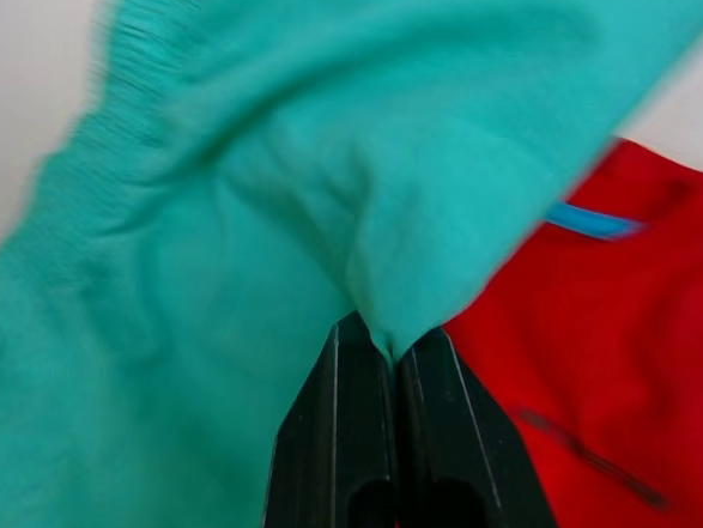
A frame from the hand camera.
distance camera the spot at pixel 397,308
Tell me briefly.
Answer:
The camera is 0.077 meters from the spot at pixel 397,308.
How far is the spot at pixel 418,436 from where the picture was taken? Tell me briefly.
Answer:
Close to 0.063 meters.
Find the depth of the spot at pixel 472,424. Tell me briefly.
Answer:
Around 0.064 meters.
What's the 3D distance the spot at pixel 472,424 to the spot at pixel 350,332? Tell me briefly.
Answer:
Around 0.023 meters.
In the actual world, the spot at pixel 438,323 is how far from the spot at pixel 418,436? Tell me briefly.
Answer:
It's about 0.021 meters.
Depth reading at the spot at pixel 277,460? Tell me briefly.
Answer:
About 0.062 meters.
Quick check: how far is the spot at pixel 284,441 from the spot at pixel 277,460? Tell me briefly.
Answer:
Around 0.003 meters.
